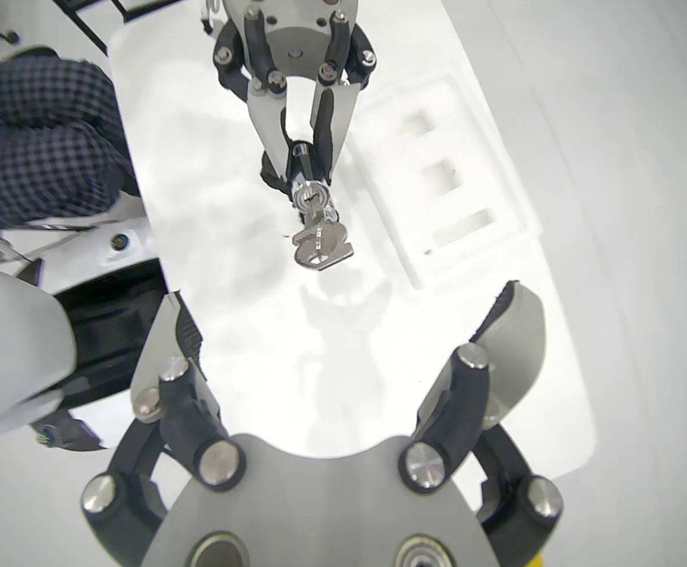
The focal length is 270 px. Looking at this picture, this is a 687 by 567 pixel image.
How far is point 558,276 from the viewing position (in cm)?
107.4

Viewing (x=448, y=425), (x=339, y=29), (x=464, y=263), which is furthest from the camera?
(x=464, y=263)

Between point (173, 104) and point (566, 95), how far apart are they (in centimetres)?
151.4

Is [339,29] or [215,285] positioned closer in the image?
[339,29]

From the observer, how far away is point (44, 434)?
0.62m

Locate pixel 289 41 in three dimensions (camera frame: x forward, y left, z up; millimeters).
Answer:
(139, 30, 134)

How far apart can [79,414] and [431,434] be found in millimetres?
949

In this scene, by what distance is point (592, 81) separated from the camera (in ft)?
3.59

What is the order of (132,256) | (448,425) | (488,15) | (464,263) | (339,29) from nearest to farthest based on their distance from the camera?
(448,425) → (339,29) → (464,263) → (132,256) → (488,15)

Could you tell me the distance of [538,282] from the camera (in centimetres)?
44.9

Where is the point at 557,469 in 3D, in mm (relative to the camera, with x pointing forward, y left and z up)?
(447, -367, -319)

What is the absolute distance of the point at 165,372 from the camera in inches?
3.17

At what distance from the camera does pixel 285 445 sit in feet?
1.42

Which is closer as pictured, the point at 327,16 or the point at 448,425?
the point at 448,425

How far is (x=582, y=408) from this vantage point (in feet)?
1.47

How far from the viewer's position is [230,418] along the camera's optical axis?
1.407ft

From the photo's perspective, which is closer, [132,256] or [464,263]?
[464,263]

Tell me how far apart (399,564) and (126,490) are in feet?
0.21

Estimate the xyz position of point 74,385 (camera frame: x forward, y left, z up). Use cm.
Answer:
(63.1, 68.4, -26.2)

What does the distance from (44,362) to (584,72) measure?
198.6 cm

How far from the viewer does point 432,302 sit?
44.2 centimetres

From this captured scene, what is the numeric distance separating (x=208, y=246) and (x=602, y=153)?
1570 mm

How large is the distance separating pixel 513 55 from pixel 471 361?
5.210 feet
